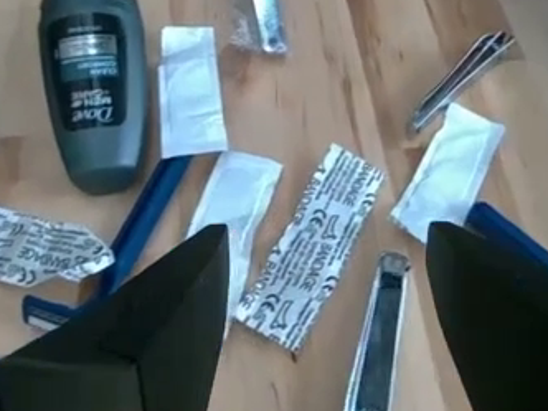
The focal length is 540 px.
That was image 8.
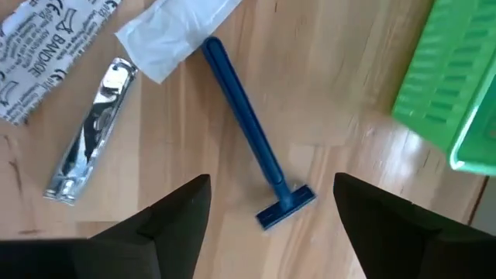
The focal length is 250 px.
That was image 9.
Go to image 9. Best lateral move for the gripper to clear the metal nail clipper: right.
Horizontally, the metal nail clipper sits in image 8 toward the right.
